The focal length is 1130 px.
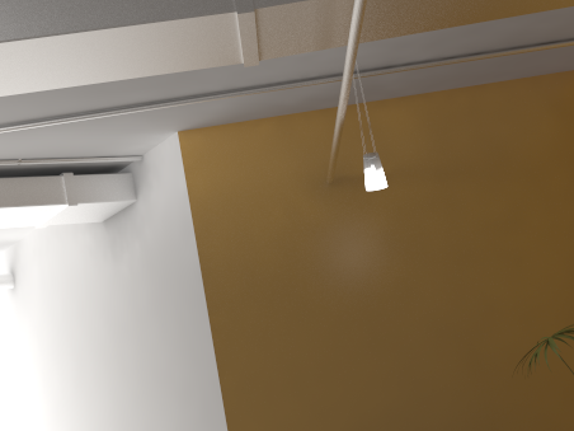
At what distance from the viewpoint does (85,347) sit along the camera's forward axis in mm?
13405

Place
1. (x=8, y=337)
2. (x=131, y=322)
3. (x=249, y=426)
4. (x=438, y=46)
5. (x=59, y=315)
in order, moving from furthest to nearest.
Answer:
(x=8, y=337), (x=59, y=315), (x=131, y=322), (x=249, y=426), (x=438, y=46)

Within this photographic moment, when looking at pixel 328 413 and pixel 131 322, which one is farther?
pixel 131 322

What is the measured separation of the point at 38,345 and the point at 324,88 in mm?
6374

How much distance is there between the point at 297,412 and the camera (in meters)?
10.5

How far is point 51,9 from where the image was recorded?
6.59 meters

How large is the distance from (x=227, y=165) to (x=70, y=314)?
385 centimetres

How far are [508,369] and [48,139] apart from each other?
4.76m

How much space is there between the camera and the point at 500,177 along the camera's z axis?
1089cm

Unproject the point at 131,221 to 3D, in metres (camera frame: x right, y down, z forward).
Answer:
(-1.61, 0.07, 12.03)

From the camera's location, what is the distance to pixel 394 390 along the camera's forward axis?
1054 centimetres

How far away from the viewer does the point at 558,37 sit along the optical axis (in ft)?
32.4

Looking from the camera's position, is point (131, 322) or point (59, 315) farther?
point (59, 315)

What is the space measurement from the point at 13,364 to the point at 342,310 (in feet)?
22.0

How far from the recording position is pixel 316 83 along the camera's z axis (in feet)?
32.5

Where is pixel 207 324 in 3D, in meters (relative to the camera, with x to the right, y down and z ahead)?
(-0.74, 1.03, 10.70)

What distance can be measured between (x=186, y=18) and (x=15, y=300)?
964cm

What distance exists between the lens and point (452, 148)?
1094cm

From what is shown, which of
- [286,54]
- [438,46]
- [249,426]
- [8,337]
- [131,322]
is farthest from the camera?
[8,337]

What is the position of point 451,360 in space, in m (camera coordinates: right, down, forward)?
(1.56, 1.38, 10.59)

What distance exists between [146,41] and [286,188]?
13.6ft

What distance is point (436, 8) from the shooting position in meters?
7.16

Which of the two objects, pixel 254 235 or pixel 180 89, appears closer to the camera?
pixel 180 89
